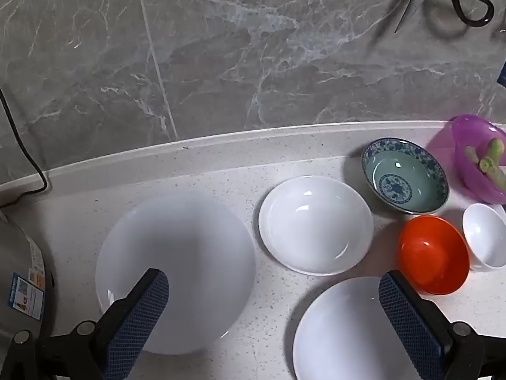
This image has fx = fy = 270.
Q: Suppose the blue-and-white patterned bowl near (399, 169) gets flicked horizontally so it leaves the picture as soon as possible. Does it go right or left?
A: Right
Q: When adding a border on one side to centre the orange bowl near (432, 255), which side gets the border, left or right?
A: Right
Q: Turning the camera which way, left or right, would fail to move the blue-and-white patterned bowl near (399, 169) toward the centre of the frame?
A: Left
